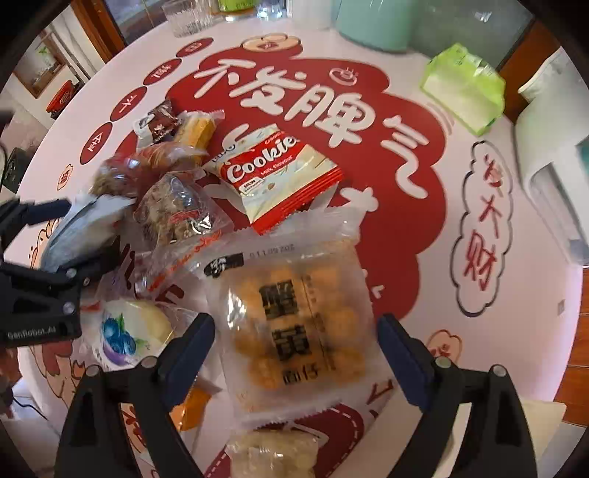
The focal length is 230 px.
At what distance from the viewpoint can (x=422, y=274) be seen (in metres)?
0.153

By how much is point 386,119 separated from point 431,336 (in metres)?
0.199

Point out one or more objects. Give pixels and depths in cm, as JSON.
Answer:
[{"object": "red-and-white cookie packet", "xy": [279, 176], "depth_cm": 13.3}]

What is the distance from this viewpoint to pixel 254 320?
0.103 meters

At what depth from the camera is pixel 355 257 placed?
11.7cm

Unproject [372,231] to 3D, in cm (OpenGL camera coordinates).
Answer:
(5.6, 1.6, -15.8)

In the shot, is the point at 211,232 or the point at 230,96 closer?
the point at 211,232

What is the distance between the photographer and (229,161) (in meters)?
0.142

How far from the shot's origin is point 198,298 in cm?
14.8

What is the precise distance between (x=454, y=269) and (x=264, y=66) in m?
0.285

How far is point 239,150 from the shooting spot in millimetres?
147

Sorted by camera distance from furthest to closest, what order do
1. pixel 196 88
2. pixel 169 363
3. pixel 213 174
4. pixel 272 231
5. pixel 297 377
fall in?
pixel 196 88, pixel 213 174, pixel 272 231, pixel 297 377, pixel 169 363

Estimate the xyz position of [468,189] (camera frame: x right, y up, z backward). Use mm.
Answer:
(172, 63, -168)

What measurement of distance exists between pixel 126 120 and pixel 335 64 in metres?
0.259

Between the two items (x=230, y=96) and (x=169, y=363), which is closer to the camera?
(x=169, y=363)

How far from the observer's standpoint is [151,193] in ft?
0.413

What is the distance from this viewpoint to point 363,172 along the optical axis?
0.167 m

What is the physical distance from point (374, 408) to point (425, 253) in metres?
0.128
